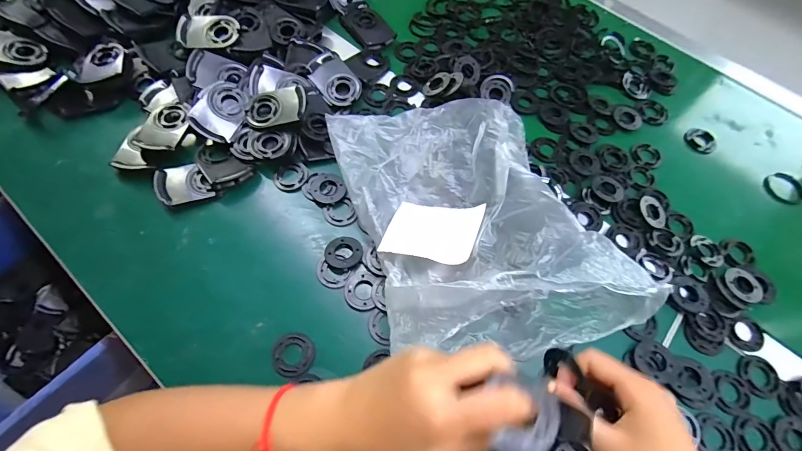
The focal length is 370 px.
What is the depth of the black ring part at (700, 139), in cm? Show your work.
Edge pixels: (683, 139), (716, 140)
Physical size ≈ 5.0 cm
Apparent size = √((716 − 683)² + (140 − 139)²) = 33 px
Depth = focal length × physical size / apparent size = 370 × 5.0 / 33 = 56.1 cm
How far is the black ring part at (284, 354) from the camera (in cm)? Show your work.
Edge pixels: (293, 332), (293, 380)
Physical size ≈ 5.1 cm
Apparent size = 380 − 332 = 48 px
Depth = focal length × physical size / apparent size = 370 × 5.1 / 48 = 39.3 cm
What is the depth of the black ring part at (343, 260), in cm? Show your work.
Edge pixels: (323, 253), (363, 253)
Physical size ≈ 4.7 cm
Apparent size = 363 − 323 = 40 px
Depth = focal length × physical size / apparent size = 370 × 4.7 / 40 = 43.5 cm
